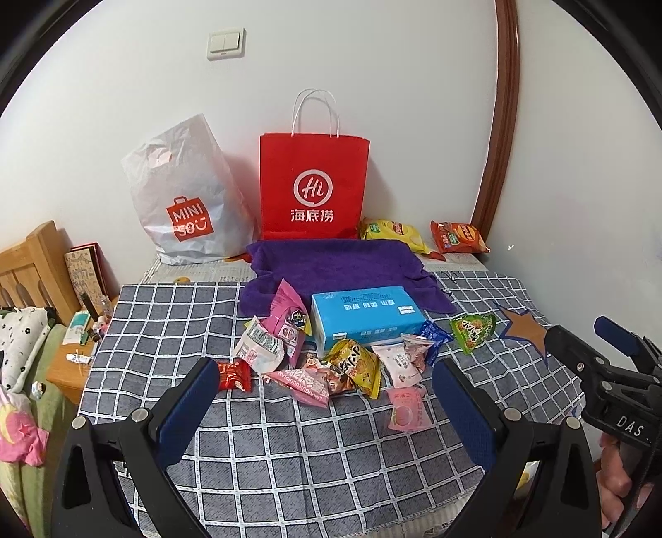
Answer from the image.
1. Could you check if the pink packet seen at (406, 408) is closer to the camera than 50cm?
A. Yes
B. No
A
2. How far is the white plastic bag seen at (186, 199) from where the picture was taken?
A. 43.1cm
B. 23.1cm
A
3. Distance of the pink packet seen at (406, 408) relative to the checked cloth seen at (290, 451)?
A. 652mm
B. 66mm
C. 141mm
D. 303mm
C
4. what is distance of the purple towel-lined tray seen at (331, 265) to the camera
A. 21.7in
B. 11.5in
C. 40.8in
A
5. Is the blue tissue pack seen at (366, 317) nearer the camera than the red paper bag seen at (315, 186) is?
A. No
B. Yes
B
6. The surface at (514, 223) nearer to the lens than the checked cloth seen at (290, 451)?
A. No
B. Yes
A
